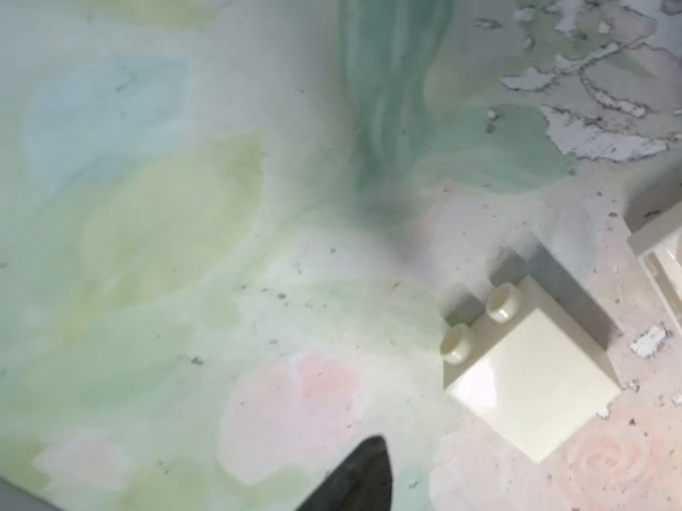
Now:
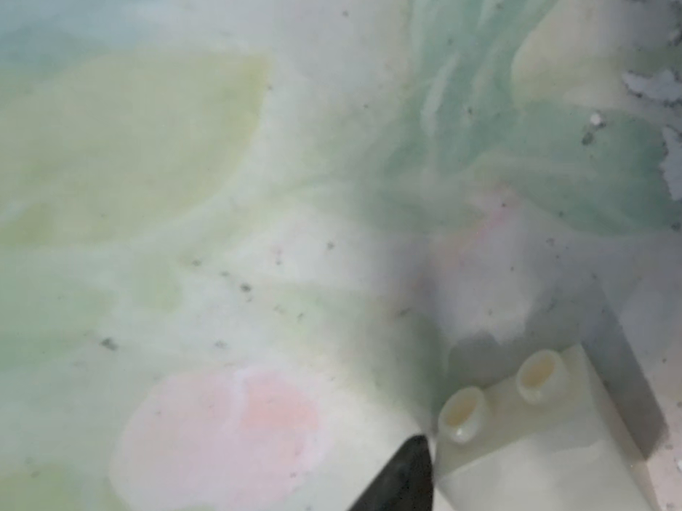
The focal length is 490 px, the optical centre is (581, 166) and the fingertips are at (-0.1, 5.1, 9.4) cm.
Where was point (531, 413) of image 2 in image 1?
[501, 329]
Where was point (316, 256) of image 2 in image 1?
[325, 261]
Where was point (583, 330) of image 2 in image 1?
[528, 264]
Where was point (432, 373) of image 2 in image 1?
[429, 324]
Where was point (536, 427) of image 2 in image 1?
[506, 335]
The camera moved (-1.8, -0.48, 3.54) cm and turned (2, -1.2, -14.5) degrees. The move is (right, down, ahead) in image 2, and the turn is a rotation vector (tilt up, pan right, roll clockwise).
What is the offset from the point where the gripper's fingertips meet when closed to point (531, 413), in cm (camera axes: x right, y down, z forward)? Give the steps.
In image 1: (501, 329)
Lens distortion: small
Without the rotation = (501, 329) rotated by (-2, 1.2, 14.5) degrees = (470, 323)
Shift in y = 323 - 413 = -90 px
Pixels from centre = 323 - 166 = 157 px
Depth = (focal length × move down - pixels from centre × move ahead) / shift = (490 × (-0.48) - 157 × 3.54) / (-90) = (-235.2 - 555.78) / (-90) = -790.98 / (-90) = 8.8 cm
Right of the camera ≈ -0.9 cm
Down from the camera ≈ 4.1 cm
Offset = (right, down, depth) - fingertips = (-0.9, 4.1, 8.8) - (-0.1, 5.1, 9.4) = (-0.8, -1.0, -0.6) cm
Between the fingers? maybe
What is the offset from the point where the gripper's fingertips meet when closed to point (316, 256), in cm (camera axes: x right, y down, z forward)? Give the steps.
In image 1: (325, 261)
Lens distortion: small
Without the rotation = (325, 261) rotated by (-2, 1.2, 14.5) degrees = (319, 212)
Shift in y = 212 - 256 = -44 px
Pixels from centre = 212 - 166 = 46 px
Depth = (focal length × move down - pixels from centre × move ahead) / shift = (490 × (-0.48) - 46 × 3.54) / (-44) = (-235.2 - 162.84) / (-44) = -398.04 / (-44) = 9.0 cm
Right of the camera ≈ -4.9 cm
Down from the camera ≈ 1.5 cm
Offset = (right, down, depth) - fingertips = (-4.9, 1.5, 9.0) - (-0.1, 5.1, 9.4) = (-4.8, -3.6, -0.4) cm
Between the fingers? no
